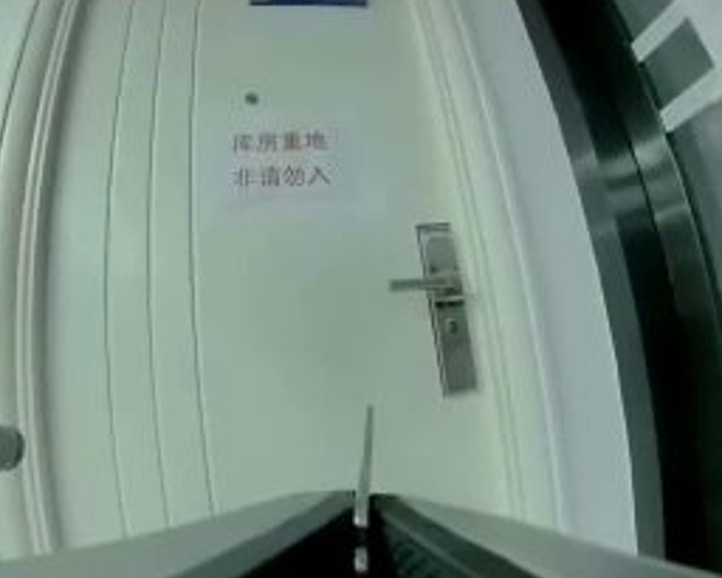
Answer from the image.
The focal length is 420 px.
nearest to cam (point (655, 102)|point (7, 410)): point (7, 410)
depth to point (207, 472): 0.670 metres
point (655, 102) / point (427, 477) distance: 0.894 metres
farthest of point (432, 432) and point (370, 52): point (370, 52)
range to point (427, 477): 0.737 metres
